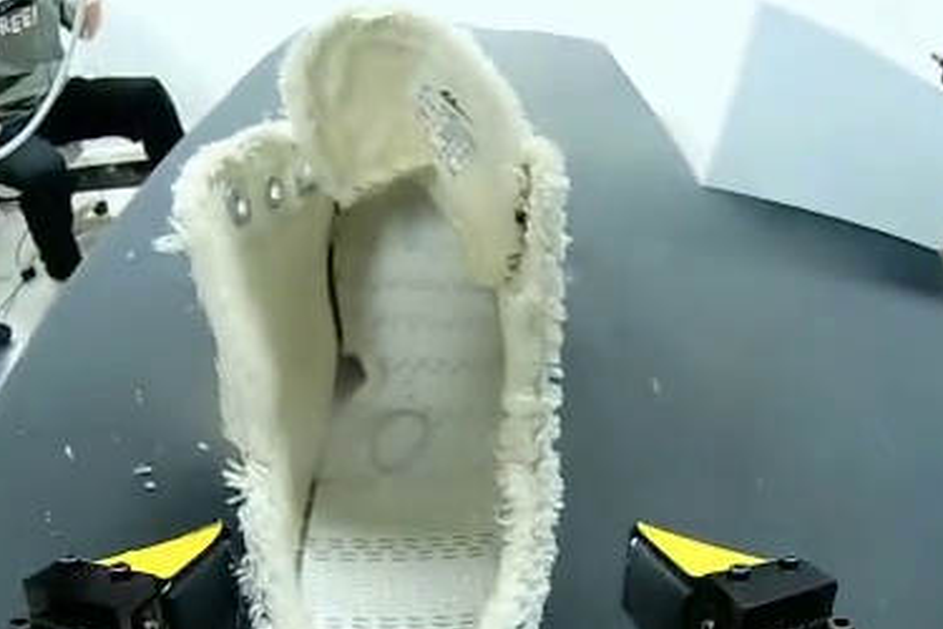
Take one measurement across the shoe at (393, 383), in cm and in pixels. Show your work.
Physical size ~ 7.6 cm
Endpoints: (220, 383), (559, 383)
Size in pixels = 559 - 220 = 339 px
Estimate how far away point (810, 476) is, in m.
0.176
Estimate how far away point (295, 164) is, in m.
0.148
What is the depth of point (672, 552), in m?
0.091
